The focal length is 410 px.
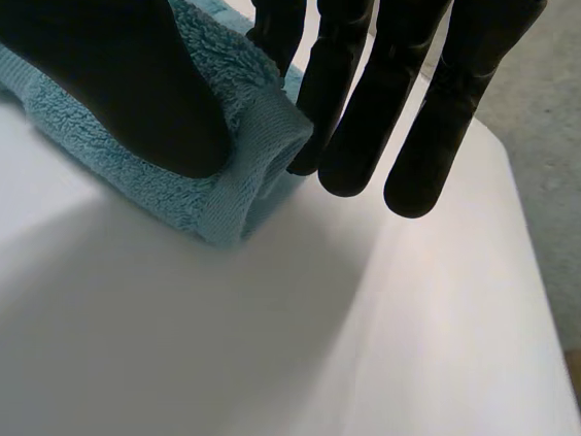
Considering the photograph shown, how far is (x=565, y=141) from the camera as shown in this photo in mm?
578

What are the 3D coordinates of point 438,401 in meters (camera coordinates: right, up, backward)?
(0.059, -0.073, -0.164)

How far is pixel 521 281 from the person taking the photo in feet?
0.91

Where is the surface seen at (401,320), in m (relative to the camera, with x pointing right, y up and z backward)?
(0.049, -0.045, -0.181)

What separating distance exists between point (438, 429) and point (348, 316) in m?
0.05

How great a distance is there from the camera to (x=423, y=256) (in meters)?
0.22

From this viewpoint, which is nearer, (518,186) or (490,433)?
(490,433)

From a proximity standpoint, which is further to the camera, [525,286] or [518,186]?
[518,186]

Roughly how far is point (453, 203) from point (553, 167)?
1.325ft

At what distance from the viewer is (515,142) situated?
23.71 inches

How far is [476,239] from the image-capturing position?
0.919 feet

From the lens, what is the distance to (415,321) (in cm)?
18.6

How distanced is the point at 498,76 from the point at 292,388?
1.917 ft

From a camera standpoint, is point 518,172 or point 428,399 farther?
point 518,172

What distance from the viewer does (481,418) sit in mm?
172

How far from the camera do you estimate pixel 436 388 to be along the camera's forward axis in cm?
16.9

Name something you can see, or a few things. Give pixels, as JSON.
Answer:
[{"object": "teal towel", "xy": [114, 183]}]

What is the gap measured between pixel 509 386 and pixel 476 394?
2.9cm
